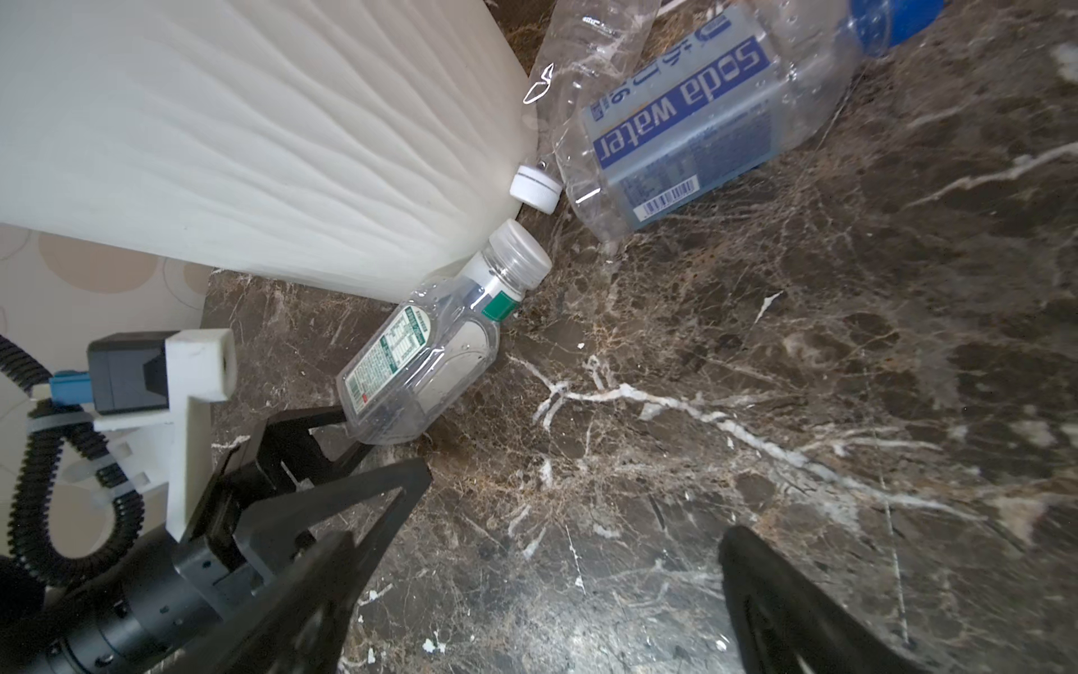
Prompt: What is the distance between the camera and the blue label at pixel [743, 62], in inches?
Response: 6.2 in, roughly.

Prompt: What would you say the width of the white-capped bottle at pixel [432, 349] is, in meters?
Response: I'd put it at 0.061 m.

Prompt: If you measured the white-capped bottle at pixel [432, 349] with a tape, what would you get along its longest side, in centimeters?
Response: It measures roughly 16.1 cm.

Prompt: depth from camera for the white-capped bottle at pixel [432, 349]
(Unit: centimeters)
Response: About 21.7 cm.

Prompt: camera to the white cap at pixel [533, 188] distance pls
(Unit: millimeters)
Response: Around 237 mm.

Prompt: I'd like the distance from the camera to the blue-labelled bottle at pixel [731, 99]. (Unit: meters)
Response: Roughly 0.158 m.

